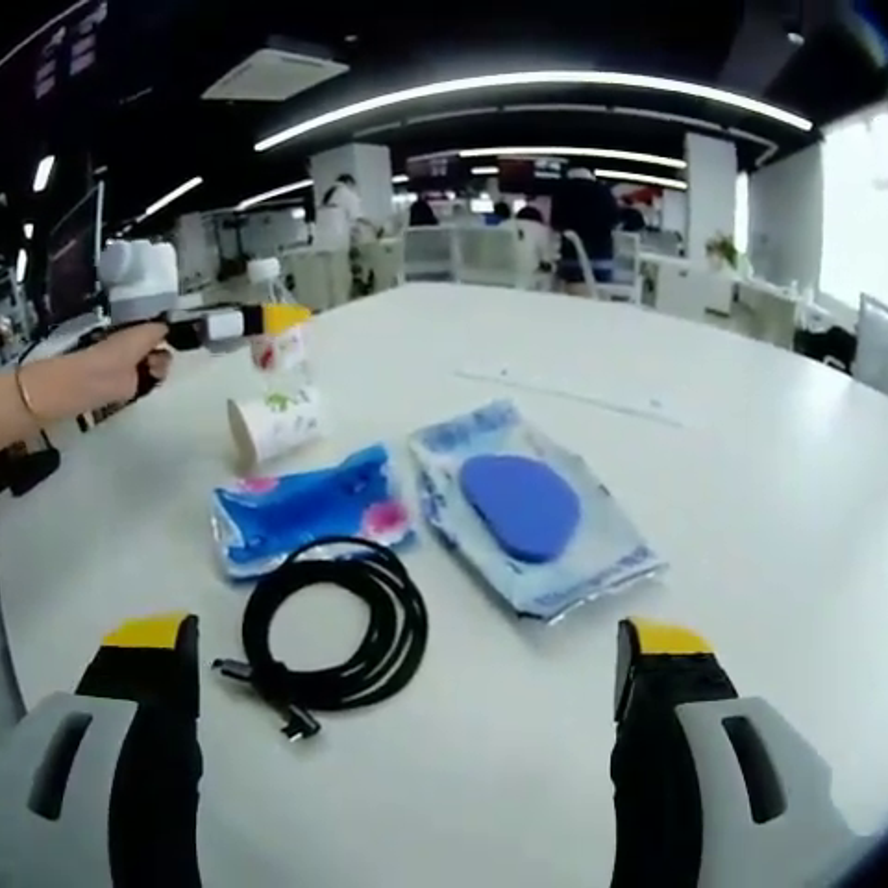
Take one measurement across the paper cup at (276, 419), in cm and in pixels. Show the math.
True size: about 5.3 cm
Opposite edges: (272, 395), (282, 453)
Apparent size = sqrt((282 - 272)^2 + (453 - 395)^2) = 59 px
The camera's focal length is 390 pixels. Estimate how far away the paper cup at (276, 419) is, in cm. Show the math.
Depth = focal length * true size / apparent size = 390 * 5.3 / 59 = 35.0 cm
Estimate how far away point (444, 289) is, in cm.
96.8
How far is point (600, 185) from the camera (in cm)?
182.9
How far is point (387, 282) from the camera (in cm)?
334.4
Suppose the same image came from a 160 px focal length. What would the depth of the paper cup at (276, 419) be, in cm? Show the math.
Depth = focal length * true size / apparent size = 160 * 5.3 / 59 = 14.4 cm
